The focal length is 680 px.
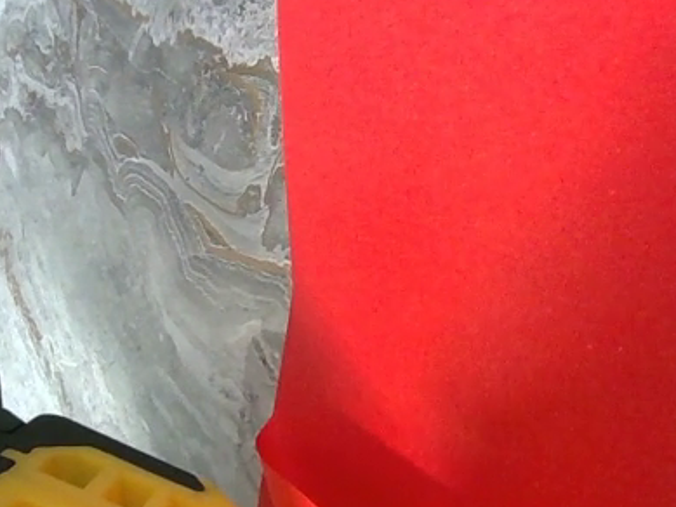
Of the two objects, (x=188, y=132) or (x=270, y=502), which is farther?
(x=188, y=132)

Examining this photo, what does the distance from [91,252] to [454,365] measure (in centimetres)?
15.0

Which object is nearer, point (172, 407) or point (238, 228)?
point (238, 228)

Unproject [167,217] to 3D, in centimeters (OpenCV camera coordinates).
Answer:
(-4.6, -0.9, 18.3)

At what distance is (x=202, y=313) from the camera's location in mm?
172

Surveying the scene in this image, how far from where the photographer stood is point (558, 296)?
0.323 ft

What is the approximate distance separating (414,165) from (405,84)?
0.047 feet

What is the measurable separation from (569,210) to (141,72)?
13.6 centimetres

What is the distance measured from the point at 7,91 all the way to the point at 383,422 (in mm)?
231

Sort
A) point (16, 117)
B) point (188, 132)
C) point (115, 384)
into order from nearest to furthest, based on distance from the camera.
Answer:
point (188, 132)
point (115, 384)
point (16, 117)

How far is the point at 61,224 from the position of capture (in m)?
0.240

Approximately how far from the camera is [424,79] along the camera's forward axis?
0.382 feet

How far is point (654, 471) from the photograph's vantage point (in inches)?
3.46

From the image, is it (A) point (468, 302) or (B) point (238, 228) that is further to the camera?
(B) point (238, 228)

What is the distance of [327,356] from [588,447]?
0.183ft

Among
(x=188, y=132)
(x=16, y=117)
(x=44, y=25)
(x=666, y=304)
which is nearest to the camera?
(x=666, y=304)

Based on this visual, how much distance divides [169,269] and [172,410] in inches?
1.54

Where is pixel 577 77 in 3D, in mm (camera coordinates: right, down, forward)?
(33, -24, 96)

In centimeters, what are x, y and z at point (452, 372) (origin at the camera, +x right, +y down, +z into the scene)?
(1.9, 2.0, 11.2)

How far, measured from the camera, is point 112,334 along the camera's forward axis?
0.697ft

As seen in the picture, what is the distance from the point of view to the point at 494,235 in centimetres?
10.6

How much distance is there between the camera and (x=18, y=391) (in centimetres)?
28.5

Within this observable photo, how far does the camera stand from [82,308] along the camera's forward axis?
9.04 inches
